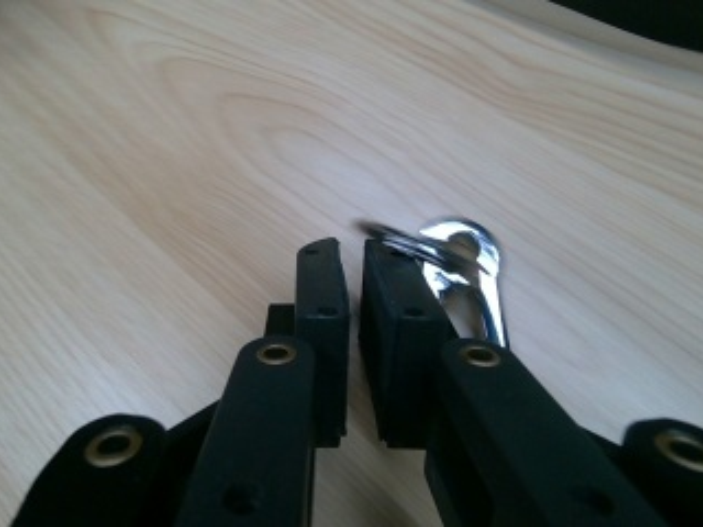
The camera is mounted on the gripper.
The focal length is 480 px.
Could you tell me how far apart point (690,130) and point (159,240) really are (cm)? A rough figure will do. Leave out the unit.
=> 14
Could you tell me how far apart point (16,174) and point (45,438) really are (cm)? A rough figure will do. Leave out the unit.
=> 8
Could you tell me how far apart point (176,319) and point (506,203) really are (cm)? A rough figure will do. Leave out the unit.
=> 9
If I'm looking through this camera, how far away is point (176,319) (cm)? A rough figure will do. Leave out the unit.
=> 11
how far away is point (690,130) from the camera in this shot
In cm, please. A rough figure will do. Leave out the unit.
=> 13
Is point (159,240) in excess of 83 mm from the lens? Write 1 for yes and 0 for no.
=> 1
